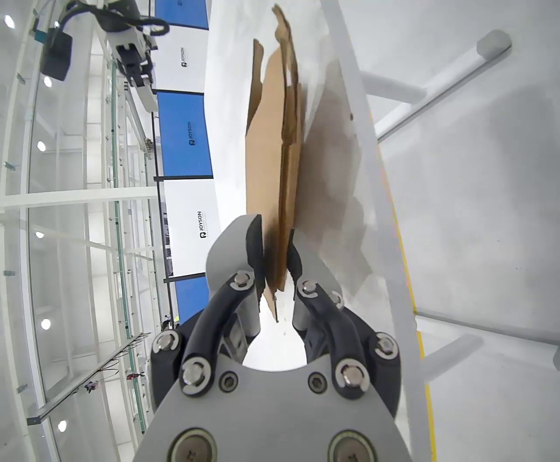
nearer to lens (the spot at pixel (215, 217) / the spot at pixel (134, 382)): The spot at pixel (215, 217)
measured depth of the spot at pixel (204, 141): 320 cm
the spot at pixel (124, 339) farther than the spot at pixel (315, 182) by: 506 cm
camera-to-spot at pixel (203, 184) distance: 307 cm
